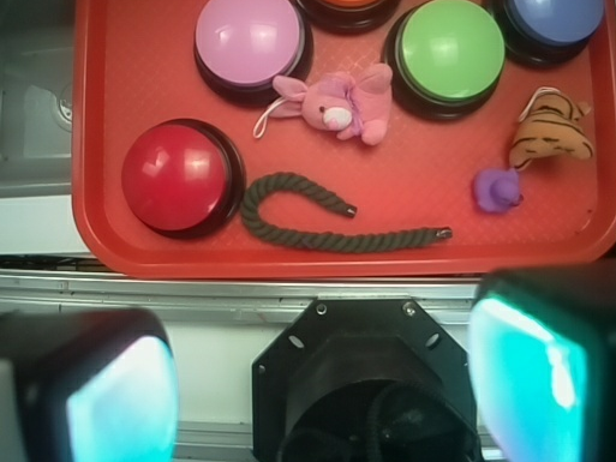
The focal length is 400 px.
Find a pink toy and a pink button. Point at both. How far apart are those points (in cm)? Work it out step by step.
Pink toy: at (342, 103), depth ≈ 26.2 cm
Pink button: at (250, 33), depth ≈ 25.7 cm
Offset across the image ≈ 7.6 cm
Depth offset = 26.2 − 25.7 = 0.5 cm
Straight-line distance = √(offset across the image² + depth offset²) = √(7.6² + 0.5²) = 7.6 cm
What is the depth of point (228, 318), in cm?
28.4
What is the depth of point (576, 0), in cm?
26.4
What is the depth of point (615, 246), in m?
0.297
